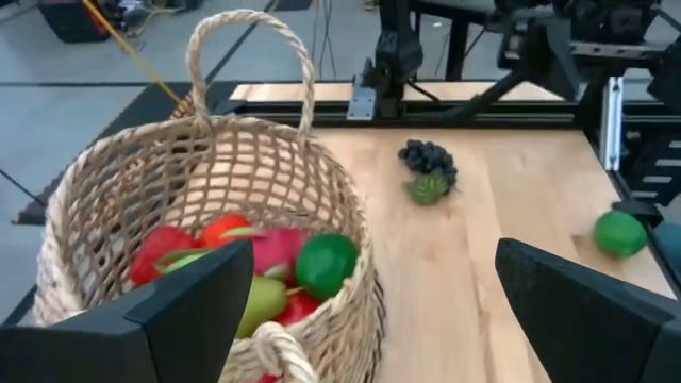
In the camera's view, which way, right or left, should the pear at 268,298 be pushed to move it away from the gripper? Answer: left
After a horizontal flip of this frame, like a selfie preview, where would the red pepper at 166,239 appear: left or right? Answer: right
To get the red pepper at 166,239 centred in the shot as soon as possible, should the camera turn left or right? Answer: left
